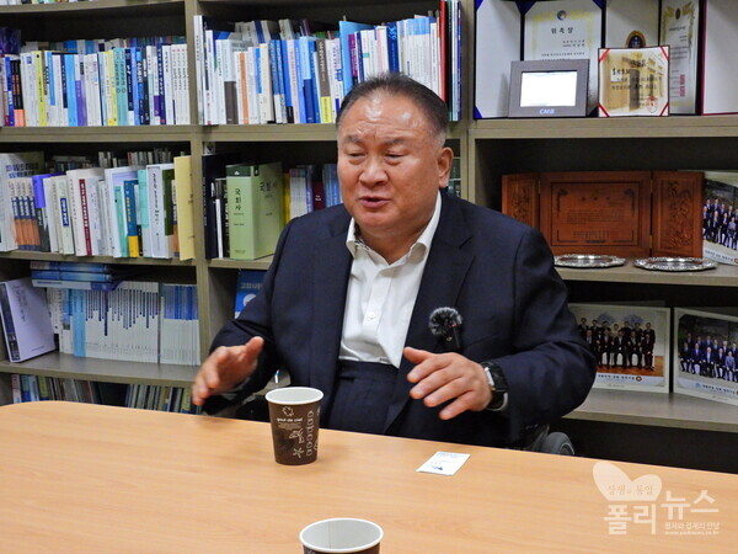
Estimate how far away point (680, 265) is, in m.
2.734
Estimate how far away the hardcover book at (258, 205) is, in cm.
307.9
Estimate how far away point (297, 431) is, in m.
1.466
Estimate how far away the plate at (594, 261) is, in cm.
281.5
